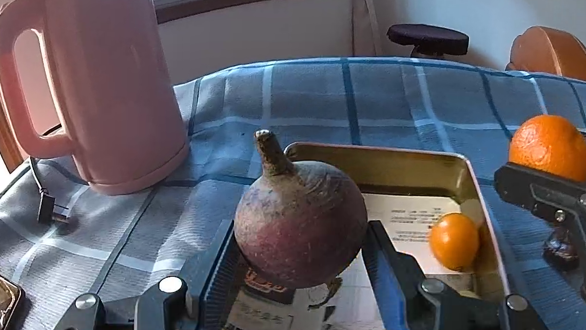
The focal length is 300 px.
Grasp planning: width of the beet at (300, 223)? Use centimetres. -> ~4.4 cm
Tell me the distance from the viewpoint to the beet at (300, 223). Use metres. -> ~0.090 m
